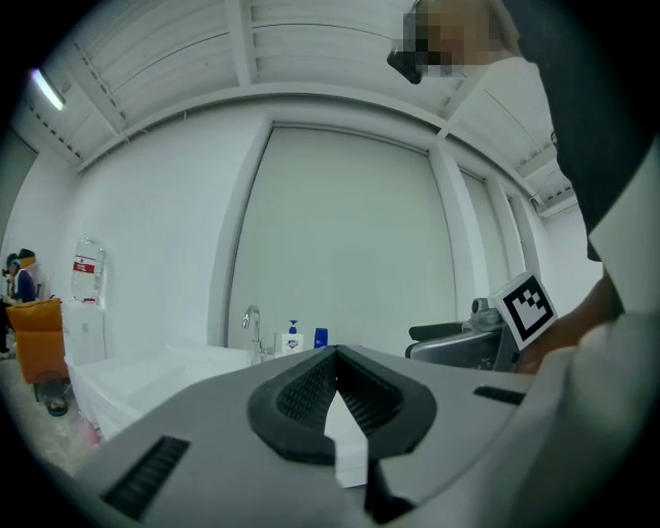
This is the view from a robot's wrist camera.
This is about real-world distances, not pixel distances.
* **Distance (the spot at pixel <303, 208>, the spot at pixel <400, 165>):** 944 mm
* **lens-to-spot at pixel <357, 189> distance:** 1019 mm
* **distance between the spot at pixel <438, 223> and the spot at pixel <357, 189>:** 703 mm
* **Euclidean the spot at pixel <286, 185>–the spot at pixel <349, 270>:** 701 mm
